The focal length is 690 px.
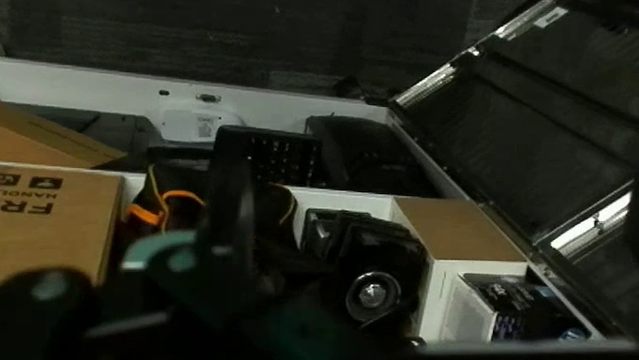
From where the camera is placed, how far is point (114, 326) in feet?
0.36

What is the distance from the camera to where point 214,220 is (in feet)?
0.43

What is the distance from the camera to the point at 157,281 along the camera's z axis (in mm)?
111

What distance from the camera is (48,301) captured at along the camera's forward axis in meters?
0.10

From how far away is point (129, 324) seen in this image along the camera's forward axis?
0.365ft

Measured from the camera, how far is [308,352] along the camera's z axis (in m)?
0.09

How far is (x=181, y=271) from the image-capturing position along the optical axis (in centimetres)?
11.2
